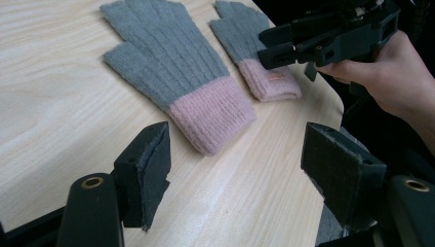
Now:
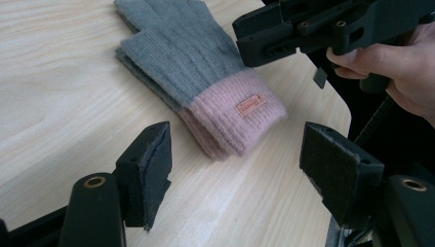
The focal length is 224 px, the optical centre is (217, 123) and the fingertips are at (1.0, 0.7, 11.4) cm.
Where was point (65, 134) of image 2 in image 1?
[57, 137]
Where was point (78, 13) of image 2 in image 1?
[65, 22]
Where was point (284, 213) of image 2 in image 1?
[275, 204]
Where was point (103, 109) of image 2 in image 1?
[93, 112]
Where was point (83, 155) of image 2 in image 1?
[75, 157]
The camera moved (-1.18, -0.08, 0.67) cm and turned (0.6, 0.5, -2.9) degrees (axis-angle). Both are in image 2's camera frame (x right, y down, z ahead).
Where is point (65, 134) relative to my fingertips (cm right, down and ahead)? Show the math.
In image 1: (57, 137)
Lens distortion: small
Corrected for the turn = (57, 137) rotated by (-0.6, -0.5, 2.9) degrees = (53, 131)
Parallax in x = 53 - 65 = -12 px
Pixels from centre = 53 - 217 = -164 px
Depth = (focal length * move right - pixels from centre * move ahead) / parallax = (224 * (-1.18) - (-164) * 0.67) / (-12) = (-264.32 - (-109.88)) / (-12) = -154.44 / (-12) = 12.9 cm
Right of the camera = (x - centre x) * depth / focal length = (65 - 217) * 12.9 / 224 = -8.8 cm
Down from the camera = (y - centre y) * depth / focal length = (134 - 123) * 12.9 / 224 = 0.6 cm
From the fingertips = (right, down, depth) - fingertips = (-8.8, 0.6, 12.9) - (1.0, 0.7, 11.4) = (-9.8, -0.1, 1.5) cm
Between the fingers? no
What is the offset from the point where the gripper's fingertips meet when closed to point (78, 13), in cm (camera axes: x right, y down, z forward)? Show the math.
In image 1: (65, 22)
Lens distortion: small
Corrected for the turn = (65, 22) rotated by (-0.6, -0.5, 2.9) degrees = (68, 17)
Parallax in x = 68 - 78 = -10 px
Pixels from centre = 68 - 217 = -149 px
Depth = (focal length * move right - pixels from centre * move ahead) / parallax = (224 * (-1.18) - (-149) * 0.67) / (-10) = (-264.32 - (-99.83)) / (-10) = -164.49 / (-10) = 16.4 cm
Right of the camera = (x - centre x) * depth / focal length = (78 - 217) * 16.4 / 224 = -10.2 cm
Down from the camera = (y - centre y) * depth / focal length = (13 - 123) * 16.4 / 224 = -8.1 cm
From the fingertips = (right, down, depth) - fingertips = (-10.2, -8.1, 16.4) - (1.0, 0.7, 11.4) = (-11.2, -8.8, 5.0) cm
Between the fingers? no
